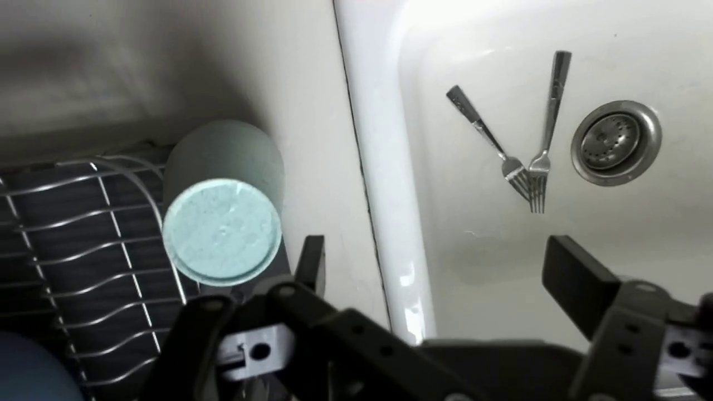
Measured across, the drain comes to 11 cm.
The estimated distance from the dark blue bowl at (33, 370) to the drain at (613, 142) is 68 cm.
